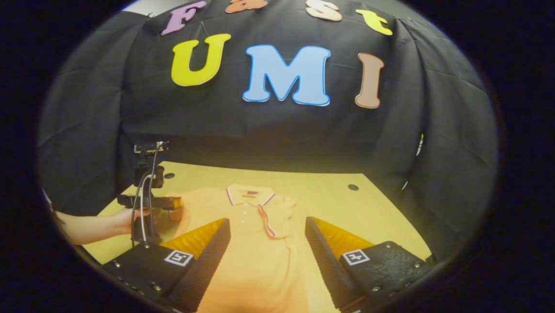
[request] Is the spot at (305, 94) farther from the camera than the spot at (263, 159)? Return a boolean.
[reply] False
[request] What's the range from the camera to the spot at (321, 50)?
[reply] 18.7 inches
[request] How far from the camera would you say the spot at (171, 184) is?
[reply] 19.4 inches
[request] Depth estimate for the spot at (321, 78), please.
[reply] 20.8 inches
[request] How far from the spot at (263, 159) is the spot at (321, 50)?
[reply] 23.5 inches
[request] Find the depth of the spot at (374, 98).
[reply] 21.4 inches
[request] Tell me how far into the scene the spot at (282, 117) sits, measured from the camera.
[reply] 23.6 inches
